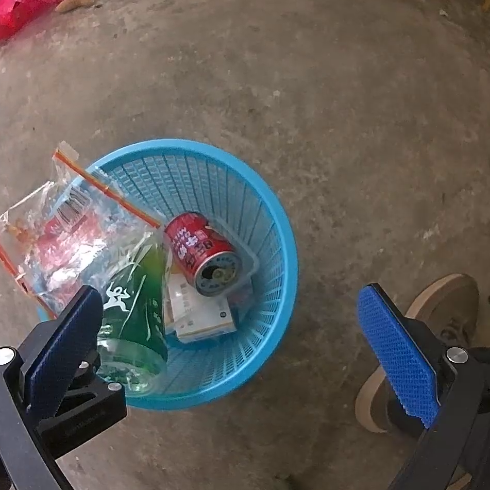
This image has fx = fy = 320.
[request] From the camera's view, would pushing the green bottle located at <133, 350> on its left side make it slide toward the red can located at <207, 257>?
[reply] Yes.
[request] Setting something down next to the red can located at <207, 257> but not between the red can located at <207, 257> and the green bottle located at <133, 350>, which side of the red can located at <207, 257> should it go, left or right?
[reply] Right.
